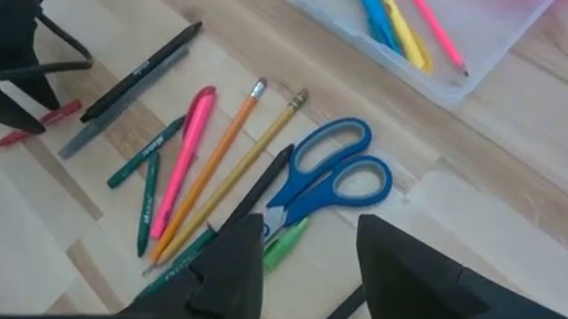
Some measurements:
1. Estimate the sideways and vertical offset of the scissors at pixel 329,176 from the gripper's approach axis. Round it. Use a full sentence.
The sideways and vertical offset from the gripper's axis to the scissors at pixel 329,176 is 3 cm to the right and 7 cm down.
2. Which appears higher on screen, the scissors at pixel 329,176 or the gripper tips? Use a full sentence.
The scissors at pixel 329,176 is higher in the frame.
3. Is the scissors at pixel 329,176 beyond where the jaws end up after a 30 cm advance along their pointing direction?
no
